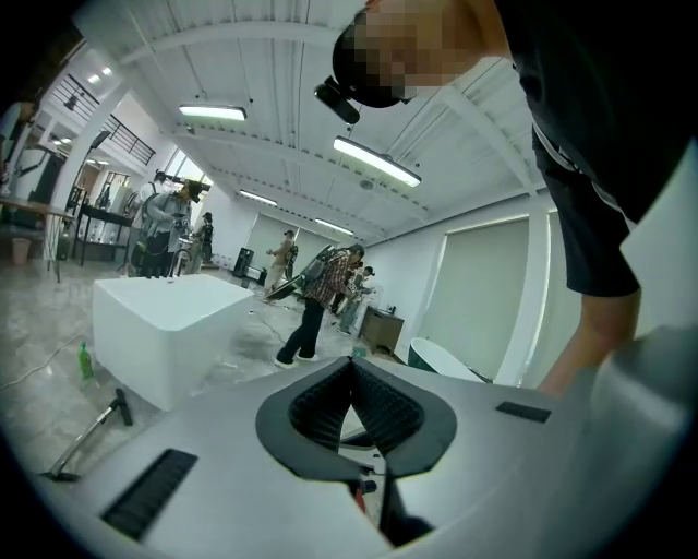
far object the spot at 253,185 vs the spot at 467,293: the spot at 253,185
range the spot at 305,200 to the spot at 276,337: 3.68 metres
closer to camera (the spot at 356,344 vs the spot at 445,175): the spot at 445,175
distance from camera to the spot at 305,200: 4.29 metres
